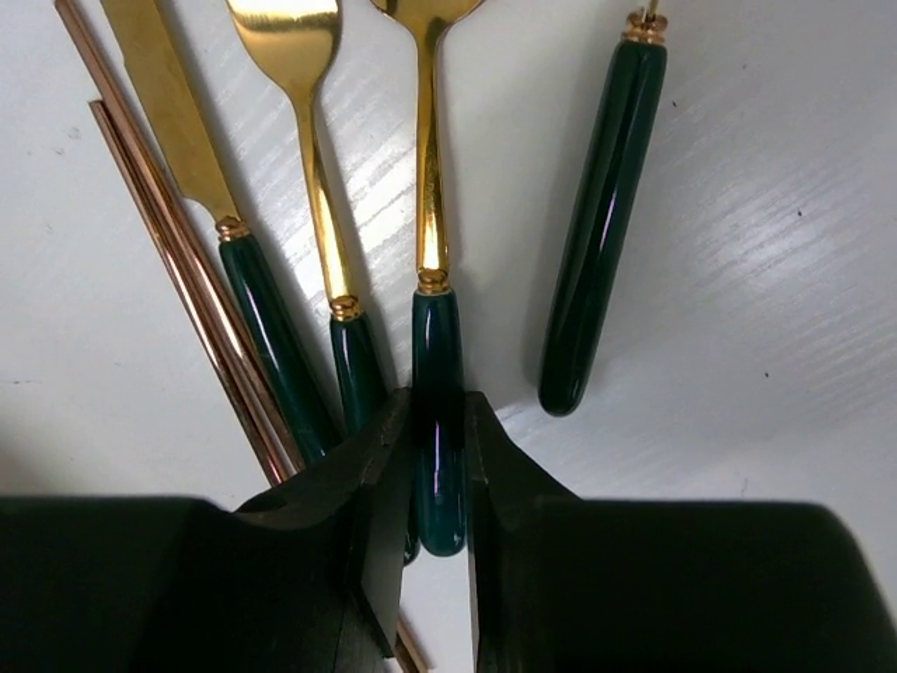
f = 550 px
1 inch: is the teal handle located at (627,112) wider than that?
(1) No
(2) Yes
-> 1
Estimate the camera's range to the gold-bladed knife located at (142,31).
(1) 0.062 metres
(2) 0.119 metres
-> 2
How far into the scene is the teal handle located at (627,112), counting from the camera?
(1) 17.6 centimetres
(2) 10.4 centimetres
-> 2
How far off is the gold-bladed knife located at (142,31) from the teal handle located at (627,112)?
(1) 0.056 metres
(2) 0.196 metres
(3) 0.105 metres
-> 3
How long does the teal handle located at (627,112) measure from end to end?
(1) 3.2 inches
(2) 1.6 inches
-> 1
